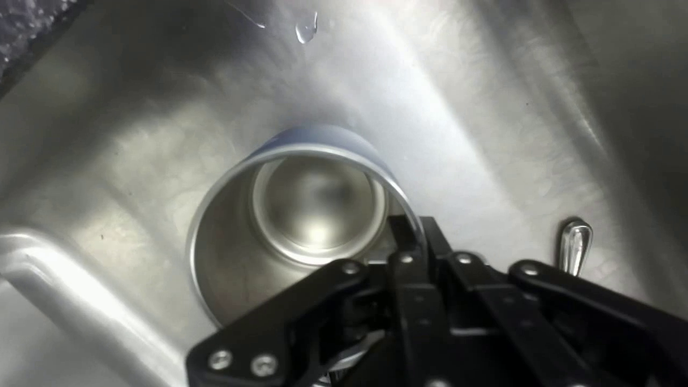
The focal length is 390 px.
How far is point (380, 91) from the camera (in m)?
0.27
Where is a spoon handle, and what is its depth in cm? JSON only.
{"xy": [575, 246], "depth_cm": 29.9}
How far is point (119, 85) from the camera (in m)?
0.26
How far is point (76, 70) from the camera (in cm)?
25.8
